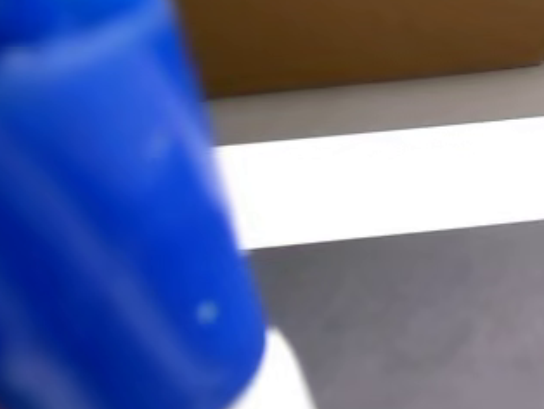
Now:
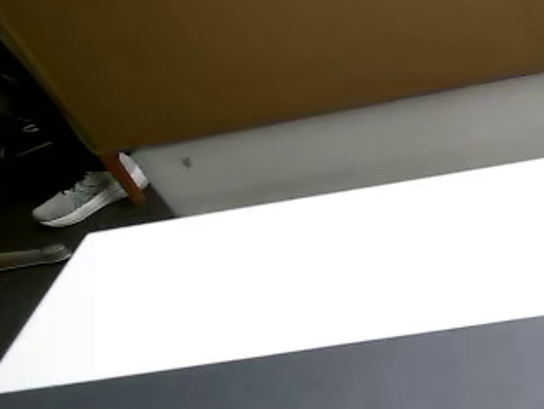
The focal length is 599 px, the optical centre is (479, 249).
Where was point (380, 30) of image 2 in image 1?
[277, 22]
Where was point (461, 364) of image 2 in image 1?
[297, 266]
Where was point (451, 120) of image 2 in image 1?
[341, 114]
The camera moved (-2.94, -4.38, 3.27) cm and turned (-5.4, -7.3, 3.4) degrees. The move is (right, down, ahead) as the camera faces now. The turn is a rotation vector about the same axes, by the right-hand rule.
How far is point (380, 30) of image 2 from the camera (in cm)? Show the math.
In image 1: (277, 22)
Lens distortion: small
Corrected for the turn = (277, 22) rotated by (5.4, 7.3, -3.4) degrees = (338, -25)
Disparity in y = -25 - 30 = -55 px
Pixels from centre = -25 - 249 = -274 px
Depth = (focal length × move down - pixels from centre × move ahead) / disparity = (599 × (-4.38) - (-274) × 3.27) / (-55) = (-2623.62 - (-895.98)) / (-55) = -1727.64 / (-55) = 31.4 cm
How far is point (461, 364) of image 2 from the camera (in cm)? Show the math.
In image 1: (297, 266)
Lens distortion: small
Corrected for the turn = (297, 266) rotated by (5.4, 7.3, -3.4) degrees = (377, 218)
Disparity in y = 218 - 364 = -146 px
Pixels from centre = 218 - 249 = -31 px
Depth = (focal length × move down - pixels from centre × move ahead) / disparity = (599 × (-4.38) - (-31) × 3.27) / (-146) = (-2623.62 - (-101.37)) / (-146) = -2522.25 / (-146) = 17.3 cm
